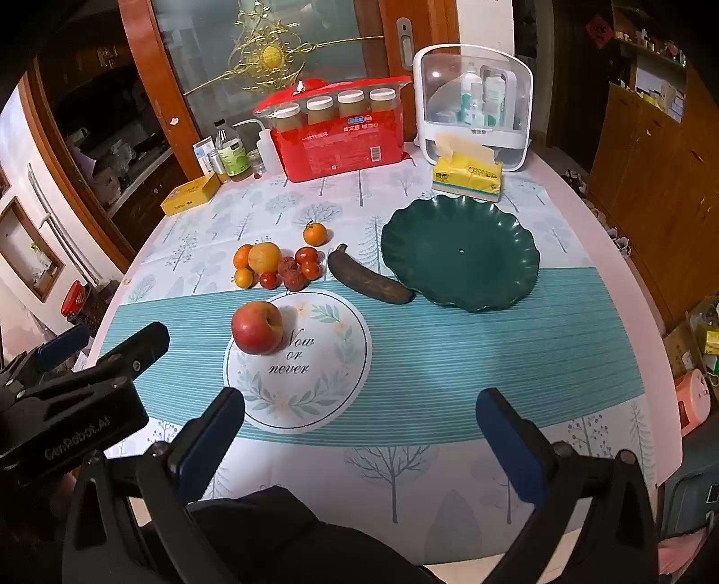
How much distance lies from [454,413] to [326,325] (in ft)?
0.62

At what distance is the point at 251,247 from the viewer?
421 millimetres

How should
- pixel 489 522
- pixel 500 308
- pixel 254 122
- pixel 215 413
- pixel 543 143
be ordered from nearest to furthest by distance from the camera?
pixel 215 413 < pixel 489 522 < pixel 500 308 < pixel 254 122 < pixel 543 143

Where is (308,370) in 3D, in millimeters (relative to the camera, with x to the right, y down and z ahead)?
(-63, 74, 322)

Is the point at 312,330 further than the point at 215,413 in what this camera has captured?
Yes

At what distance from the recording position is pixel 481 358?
0.30 meters

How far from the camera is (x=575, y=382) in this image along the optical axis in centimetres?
25.2

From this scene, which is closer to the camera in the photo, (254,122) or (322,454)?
(322,454)

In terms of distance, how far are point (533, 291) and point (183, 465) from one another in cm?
41.3

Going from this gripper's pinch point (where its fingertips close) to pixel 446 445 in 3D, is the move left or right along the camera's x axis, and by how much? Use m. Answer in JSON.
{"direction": "right", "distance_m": 0.088}

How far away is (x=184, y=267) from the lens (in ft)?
1.59

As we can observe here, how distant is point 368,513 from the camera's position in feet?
0.72

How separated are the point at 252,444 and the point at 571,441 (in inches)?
14.57

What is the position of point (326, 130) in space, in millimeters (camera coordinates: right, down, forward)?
(-70, -371, 477)

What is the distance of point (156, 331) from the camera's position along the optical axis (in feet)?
0.38

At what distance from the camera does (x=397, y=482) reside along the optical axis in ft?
0.77

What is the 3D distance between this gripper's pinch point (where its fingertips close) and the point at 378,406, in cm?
17.2

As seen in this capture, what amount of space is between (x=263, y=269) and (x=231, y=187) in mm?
450

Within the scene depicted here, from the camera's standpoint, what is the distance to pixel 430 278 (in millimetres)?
361

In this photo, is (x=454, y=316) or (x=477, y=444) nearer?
(x=477, y=444)

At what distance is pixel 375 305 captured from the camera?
36.2 centimetres

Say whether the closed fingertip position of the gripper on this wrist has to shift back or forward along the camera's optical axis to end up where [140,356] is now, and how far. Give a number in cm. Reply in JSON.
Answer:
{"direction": "back", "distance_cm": 3.1}

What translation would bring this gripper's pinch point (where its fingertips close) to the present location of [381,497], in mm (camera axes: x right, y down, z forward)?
(20, 152, 98)

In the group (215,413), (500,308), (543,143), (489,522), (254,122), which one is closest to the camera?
(215,413)

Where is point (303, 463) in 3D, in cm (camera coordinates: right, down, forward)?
(-6.1, 16.6, 25.7)

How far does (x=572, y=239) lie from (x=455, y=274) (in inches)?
10.49

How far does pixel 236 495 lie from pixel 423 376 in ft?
0.85
